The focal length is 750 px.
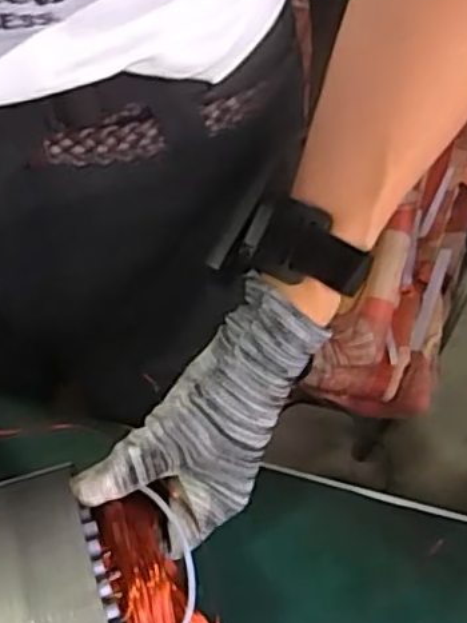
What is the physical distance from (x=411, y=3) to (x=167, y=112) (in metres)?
0.113

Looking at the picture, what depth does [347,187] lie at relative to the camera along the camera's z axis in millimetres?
352

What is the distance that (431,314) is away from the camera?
0.787 m

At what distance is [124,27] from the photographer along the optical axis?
0.322m

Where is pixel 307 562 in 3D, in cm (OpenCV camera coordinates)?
(4.9, 16.5, 47.6)

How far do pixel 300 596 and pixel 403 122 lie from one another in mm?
289

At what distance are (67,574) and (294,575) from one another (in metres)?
0.198

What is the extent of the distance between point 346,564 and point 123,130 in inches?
11.74

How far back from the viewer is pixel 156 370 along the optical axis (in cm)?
46.3

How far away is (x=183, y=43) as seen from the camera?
339 mm

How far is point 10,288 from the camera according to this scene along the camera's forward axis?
40.9 centimetres

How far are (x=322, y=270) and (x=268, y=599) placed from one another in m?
0.228

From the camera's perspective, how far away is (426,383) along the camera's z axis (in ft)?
2.497

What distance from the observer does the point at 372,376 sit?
30.00 inches

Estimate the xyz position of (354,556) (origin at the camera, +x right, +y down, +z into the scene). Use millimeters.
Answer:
(80, 162, 480)

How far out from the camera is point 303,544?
0.481m

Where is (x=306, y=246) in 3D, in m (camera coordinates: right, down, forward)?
(0.033, -0.027, 0.358)
